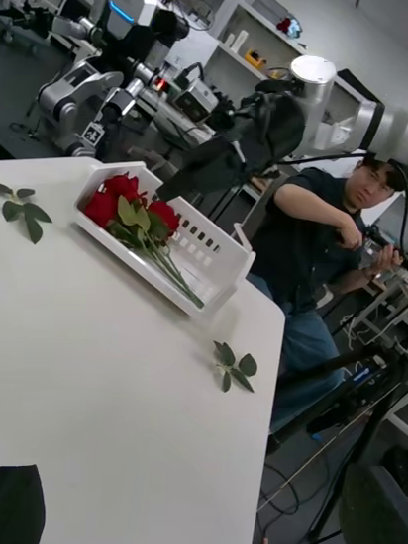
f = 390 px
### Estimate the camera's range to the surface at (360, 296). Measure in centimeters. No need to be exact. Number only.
463

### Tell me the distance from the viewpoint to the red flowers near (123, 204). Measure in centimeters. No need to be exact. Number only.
77

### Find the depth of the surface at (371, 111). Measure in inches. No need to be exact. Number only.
22

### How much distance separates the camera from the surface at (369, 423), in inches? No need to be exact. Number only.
54

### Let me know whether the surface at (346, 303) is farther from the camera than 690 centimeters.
no

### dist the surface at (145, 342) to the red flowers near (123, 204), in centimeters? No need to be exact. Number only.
29

